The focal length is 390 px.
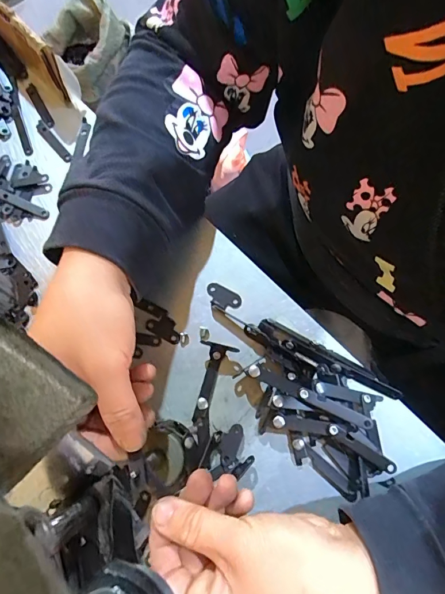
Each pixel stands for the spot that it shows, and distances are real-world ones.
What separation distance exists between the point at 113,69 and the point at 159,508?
1.266 m

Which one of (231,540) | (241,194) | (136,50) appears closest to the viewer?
(231,540)

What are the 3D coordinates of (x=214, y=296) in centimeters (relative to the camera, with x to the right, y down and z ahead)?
(-0.7, 0.0, 31.1)

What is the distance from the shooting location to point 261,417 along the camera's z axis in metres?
0.280

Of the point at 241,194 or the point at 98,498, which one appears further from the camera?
the point at 241,194

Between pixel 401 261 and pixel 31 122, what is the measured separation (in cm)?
35.0

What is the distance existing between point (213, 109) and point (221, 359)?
19.0 cm

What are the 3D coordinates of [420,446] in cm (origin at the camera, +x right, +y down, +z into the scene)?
(14.1, 10.6, 27.8)

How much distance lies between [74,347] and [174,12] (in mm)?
251

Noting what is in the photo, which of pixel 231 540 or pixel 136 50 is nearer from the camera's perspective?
pixel 231 540

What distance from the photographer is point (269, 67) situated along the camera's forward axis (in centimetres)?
28.5

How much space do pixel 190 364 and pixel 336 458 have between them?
12.5 centimetres

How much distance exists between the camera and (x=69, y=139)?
0.359 meters

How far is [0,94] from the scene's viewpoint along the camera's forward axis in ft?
1.210

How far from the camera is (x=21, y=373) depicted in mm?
125

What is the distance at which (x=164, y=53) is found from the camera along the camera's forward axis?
0.934 ft

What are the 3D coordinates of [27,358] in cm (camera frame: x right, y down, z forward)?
(-6.3, 2.0, 12.5)

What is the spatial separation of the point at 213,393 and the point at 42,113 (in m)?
0.300

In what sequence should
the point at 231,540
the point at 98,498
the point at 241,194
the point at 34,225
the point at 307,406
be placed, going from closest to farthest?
the point at 98,498
the point at 231,540
the point at 307,406
the point at 34,225
the point at 241,194

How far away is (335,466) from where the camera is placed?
0.273 m

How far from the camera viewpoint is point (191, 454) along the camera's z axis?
28.0cm

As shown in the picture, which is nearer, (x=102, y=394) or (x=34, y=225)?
(x=102, y=394)

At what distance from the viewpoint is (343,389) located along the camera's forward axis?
10.87 inches
